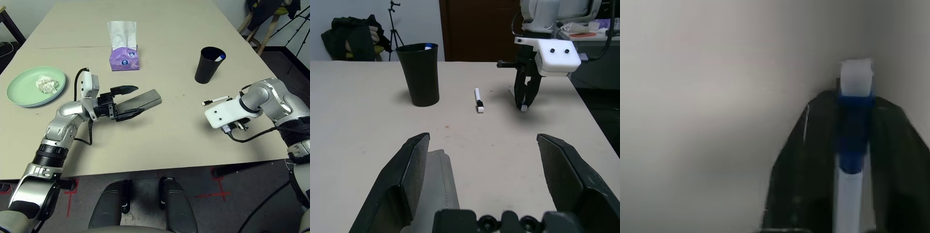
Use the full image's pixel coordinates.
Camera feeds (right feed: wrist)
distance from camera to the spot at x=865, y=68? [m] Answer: About 0.111 metres.
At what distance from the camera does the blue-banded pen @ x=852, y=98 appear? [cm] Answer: Depth: 11.3 centimetres.
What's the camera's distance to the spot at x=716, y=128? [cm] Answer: The depth is 12.4 centimetres.
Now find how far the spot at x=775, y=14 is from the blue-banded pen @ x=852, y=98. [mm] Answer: About 36 millimetres apart.
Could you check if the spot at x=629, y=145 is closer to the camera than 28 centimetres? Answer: Yes.
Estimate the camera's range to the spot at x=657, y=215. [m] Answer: The depth is 0.146 metres.
